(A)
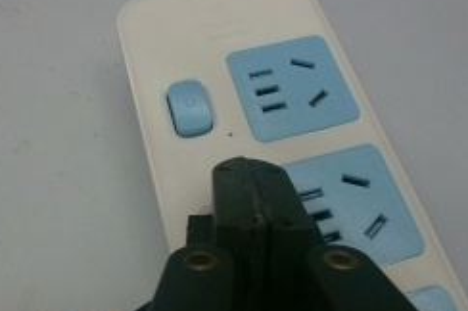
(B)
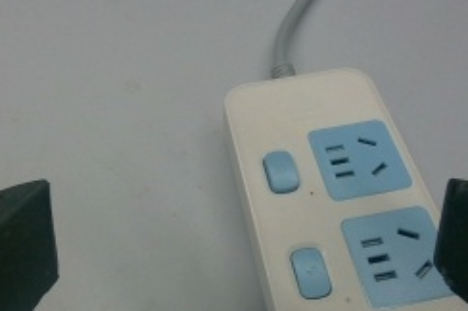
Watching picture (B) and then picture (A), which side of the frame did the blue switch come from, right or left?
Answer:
right
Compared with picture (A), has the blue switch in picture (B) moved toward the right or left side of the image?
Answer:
right
